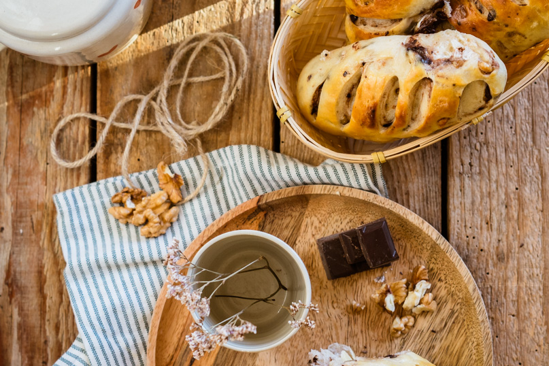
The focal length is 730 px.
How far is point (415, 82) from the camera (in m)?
0.477
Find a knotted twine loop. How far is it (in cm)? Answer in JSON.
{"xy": [162, 109], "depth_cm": 57.6}
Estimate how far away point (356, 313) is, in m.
0.556
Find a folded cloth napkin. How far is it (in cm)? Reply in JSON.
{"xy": [114, 348], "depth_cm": 56.0}
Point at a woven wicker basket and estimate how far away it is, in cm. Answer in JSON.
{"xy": [328, 35], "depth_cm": 57.4}
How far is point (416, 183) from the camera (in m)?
0.588
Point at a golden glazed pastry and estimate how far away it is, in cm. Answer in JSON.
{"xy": [400, 86], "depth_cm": 48.0}
